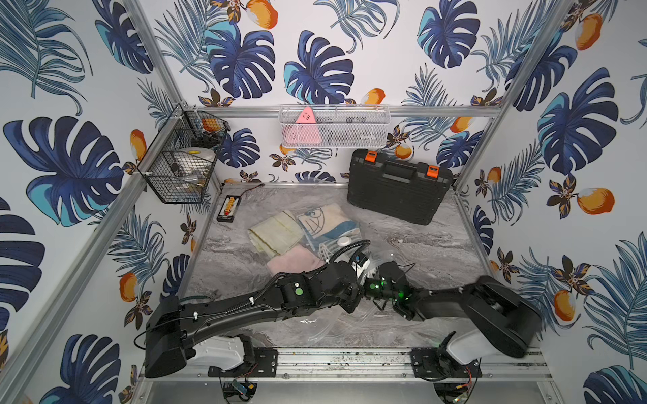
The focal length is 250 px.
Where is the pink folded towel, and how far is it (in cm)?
(291, 262), 92.1 cm
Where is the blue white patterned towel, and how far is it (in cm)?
(329, 229), 103.5 cm
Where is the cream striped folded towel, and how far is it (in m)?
(280, 232), 1.029 m
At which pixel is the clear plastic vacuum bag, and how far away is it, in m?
(307, 238), 1.019 m
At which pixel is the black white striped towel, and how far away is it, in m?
(326, 250), 0.953 m
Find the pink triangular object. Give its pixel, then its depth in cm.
(305, 132), 88.9 cm
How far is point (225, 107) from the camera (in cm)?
95.5
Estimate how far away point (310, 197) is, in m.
1.21
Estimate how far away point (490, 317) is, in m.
0.46
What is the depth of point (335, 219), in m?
1.06
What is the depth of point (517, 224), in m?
0.89
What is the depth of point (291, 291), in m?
0.51
